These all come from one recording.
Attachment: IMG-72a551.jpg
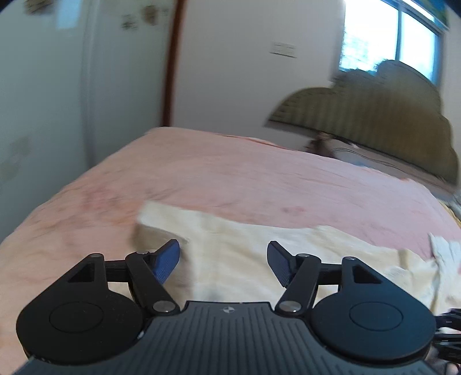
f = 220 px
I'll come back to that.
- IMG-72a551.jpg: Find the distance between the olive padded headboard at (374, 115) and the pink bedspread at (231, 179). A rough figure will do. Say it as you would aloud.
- One hundred forty-six centimetres
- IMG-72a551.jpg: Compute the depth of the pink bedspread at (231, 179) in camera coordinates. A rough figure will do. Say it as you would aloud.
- Fifty-one centimetres
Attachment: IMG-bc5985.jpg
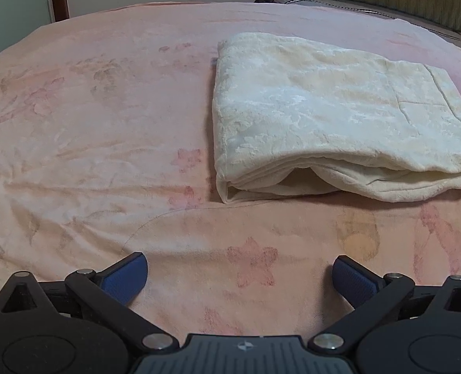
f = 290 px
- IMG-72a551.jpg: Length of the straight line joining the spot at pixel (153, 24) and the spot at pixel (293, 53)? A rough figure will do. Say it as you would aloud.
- Ninety-eight centimetres
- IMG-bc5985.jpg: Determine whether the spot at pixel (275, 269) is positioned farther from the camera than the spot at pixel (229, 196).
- No
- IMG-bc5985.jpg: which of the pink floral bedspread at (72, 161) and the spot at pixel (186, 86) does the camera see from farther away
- The spot at pixel (186, 86)
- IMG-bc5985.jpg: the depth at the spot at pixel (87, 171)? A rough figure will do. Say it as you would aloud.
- Twenty centimetres
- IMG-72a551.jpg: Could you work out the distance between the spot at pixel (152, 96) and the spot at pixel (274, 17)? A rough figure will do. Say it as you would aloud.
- One hundred five centimetres
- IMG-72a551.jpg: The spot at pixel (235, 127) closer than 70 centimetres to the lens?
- No
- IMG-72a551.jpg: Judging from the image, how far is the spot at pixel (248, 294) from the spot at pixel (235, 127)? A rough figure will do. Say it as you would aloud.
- One hundred forty-seven centimetres
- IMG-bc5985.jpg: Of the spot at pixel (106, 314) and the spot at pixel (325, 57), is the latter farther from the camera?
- Yes
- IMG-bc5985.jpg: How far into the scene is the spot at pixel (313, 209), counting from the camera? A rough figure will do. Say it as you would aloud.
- Eighteen centimetres
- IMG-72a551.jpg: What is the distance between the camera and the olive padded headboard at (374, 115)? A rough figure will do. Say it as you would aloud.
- One hundred twenty-eight centimetres
